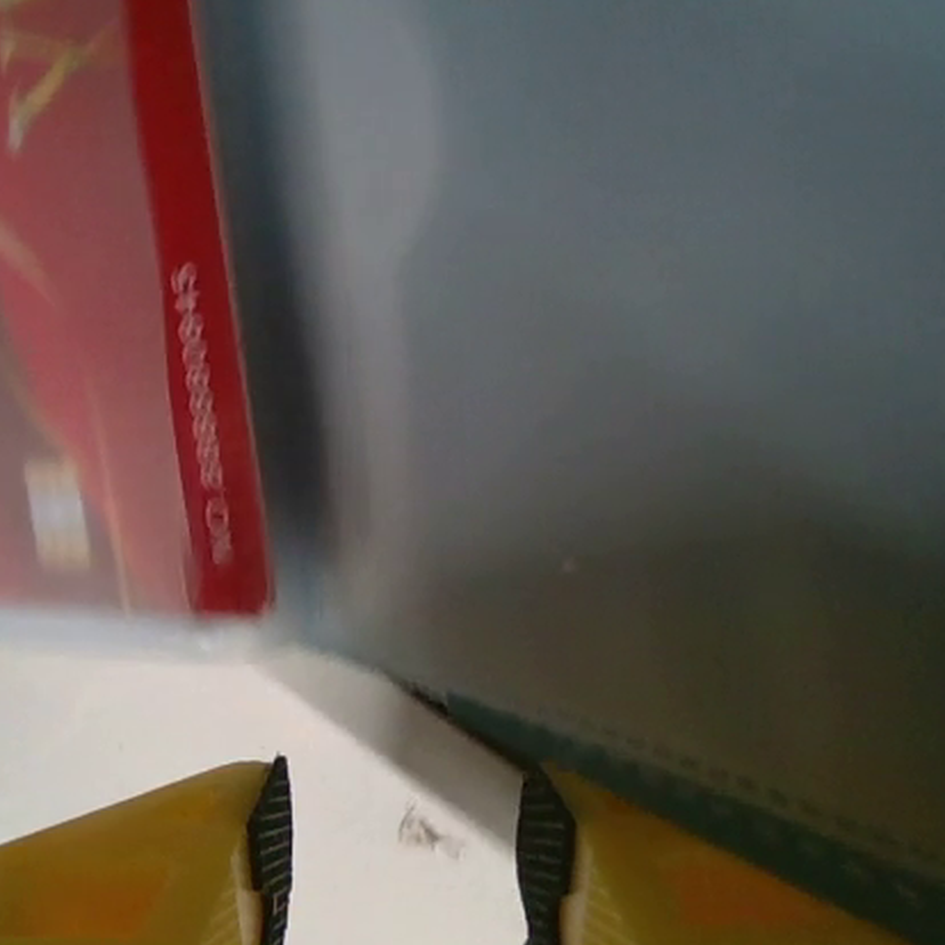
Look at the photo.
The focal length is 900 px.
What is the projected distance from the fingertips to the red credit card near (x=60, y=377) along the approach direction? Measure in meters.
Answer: 0.018
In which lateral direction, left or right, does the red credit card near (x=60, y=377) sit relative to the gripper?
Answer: left
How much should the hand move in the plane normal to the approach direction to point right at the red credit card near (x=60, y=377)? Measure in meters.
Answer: 0.036 left, 0.040 up
